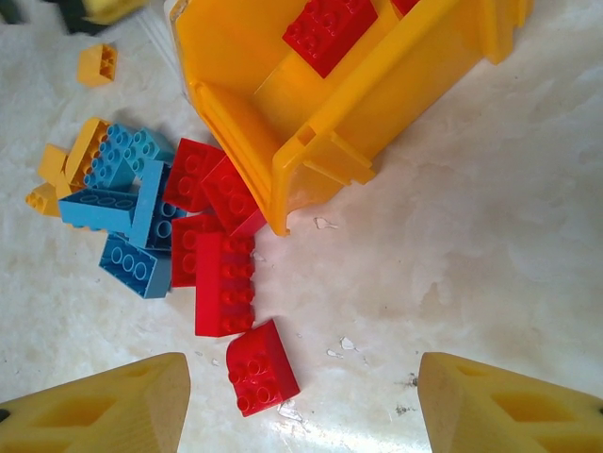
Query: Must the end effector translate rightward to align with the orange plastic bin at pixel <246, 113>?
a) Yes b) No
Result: b
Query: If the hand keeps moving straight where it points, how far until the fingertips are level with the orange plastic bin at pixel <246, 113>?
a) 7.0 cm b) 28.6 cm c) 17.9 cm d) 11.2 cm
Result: c
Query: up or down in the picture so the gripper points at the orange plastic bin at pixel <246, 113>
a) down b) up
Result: b
